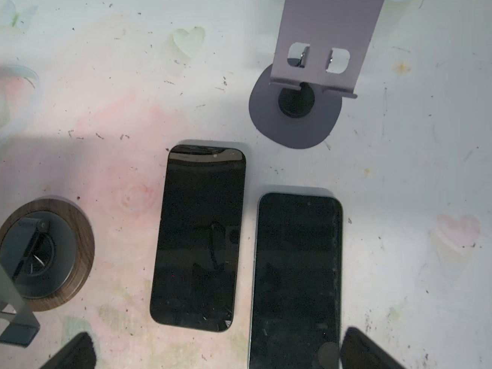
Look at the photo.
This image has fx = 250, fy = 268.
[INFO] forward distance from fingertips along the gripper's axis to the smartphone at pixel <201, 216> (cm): 13.3
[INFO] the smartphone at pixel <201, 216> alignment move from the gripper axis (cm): left 1.0 / down 2.9
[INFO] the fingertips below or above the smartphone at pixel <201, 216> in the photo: below
